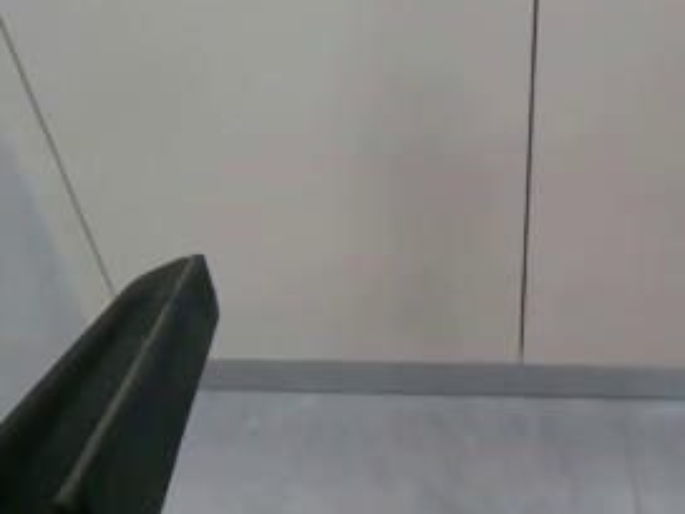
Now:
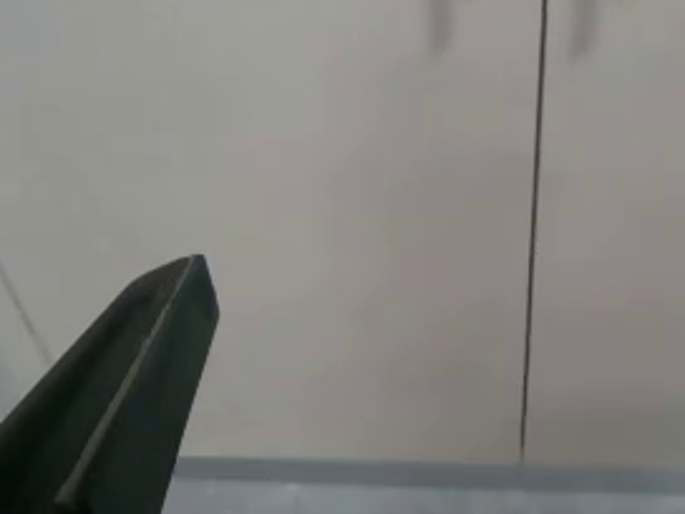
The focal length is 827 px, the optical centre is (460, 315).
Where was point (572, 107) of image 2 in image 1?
[562, 16]
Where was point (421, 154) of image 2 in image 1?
[434, 61]
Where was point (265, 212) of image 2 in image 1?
[298, 117]
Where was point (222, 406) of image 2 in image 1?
[254, 307]
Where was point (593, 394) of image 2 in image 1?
[583, 291]
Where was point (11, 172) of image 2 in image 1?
[78, 81]
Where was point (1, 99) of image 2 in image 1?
[74, 13]
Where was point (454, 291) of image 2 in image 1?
[461, 190]
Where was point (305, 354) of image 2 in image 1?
[329, 253]
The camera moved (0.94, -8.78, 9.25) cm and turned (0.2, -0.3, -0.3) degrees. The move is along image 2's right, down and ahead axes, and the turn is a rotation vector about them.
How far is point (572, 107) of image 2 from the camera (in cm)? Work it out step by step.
Same point in image 1: (562, 16)
Lens distortion: small
Without the rotation = (562, 16) rotated by (-0.2, 0.3, 0.3) degrees = (568, 20)
Parallax in y = 20 - 107 = -87 px
Pixels from centre = 20 - 315 = -295 px
Depth = (focal length * move down - pixels from centre * move ahead) / parallax = (827 * (-8.78) - (-295) * 9.25) / (-87) = (-7261.06 - (-2728.75)) / (-87) = -4532.31 / (-87) = 52.1 cm
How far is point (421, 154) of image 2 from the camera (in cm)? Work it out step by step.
Same point in image 1: (434, 61)
Lens distortion: small
Without the rotation = (434, 61) rotated by (-0.2, 0.3, 0.3) degrees = (440, 64)
Parallax in y = 64 - 154 = -90 px
Pixels from centre = 64 - 315 = -251 px
Depth = (focal length * move down - pixels from centre * move ahead) / parallax = (827 * (-8.78) - (-251) * 9.25) / (-90) = (-7261.06 - (-2321.75)) / (-90) = -4939.31 / (-90) = 54.9 cm
